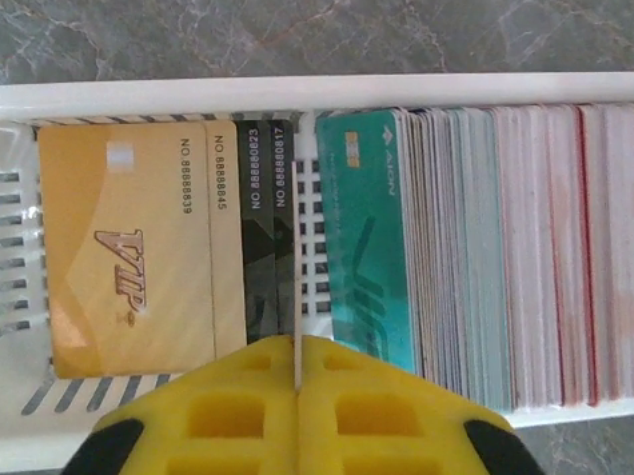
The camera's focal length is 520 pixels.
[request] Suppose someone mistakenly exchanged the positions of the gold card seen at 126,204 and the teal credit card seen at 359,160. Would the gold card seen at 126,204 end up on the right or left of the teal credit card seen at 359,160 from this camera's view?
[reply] right
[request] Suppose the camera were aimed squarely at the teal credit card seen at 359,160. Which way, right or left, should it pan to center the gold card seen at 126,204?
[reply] left
